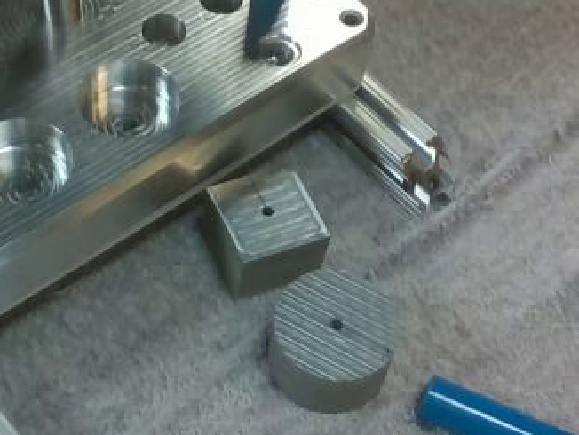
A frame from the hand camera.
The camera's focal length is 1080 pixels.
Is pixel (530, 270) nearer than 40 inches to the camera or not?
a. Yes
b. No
a
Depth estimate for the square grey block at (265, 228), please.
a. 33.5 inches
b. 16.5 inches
b
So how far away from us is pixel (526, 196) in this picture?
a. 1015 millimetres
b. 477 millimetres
b
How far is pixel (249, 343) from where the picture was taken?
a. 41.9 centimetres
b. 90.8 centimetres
a
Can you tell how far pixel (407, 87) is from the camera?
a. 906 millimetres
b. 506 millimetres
b
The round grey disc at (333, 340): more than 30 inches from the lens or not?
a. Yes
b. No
b
